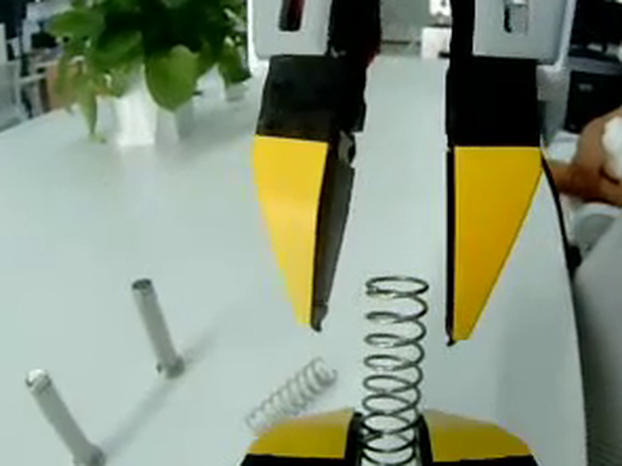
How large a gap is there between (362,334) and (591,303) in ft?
0.513

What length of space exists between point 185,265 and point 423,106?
62.9 centimetres

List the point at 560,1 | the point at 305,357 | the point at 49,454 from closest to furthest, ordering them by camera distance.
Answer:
the point at 560,1
the point at 49,454
the point at 305,357

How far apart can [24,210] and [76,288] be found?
0.753ft

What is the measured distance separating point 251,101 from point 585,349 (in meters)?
0.809

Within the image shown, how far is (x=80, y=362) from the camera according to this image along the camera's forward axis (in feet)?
0.801

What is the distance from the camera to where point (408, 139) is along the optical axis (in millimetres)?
610

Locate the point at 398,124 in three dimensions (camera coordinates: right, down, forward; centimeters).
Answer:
(13.7, -17.3, 68.4)

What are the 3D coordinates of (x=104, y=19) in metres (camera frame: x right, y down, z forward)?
(-0.296, -0.285, 0.516)

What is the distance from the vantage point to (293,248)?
11.2 cm

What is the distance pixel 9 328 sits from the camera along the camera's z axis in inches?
10.68

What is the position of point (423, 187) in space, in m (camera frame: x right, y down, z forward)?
(0.117, -0.047, 0.452)

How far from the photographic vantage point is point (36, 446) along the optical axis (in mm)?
185

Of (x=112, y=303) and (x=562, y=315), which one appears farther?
(x=112, y=303)

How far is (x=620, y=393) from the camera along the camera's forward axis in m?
0.186

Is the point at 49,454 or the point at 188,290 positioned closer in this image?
the point at 49,454

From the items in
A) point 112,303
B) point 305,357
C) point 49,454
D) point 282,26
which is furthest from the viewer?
point 112,303

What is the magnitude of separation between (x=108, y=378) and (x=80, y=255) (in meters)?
0.169

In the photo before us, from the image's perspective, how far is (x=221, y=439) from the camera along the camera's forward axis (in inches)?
7.73

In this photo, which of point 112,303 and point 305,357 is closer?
point 305,357

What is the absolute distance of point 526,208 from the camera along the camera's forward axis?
0.092m

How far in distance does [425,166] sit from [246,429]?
0.389 meters

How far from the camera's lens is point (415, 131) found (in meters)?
0.653
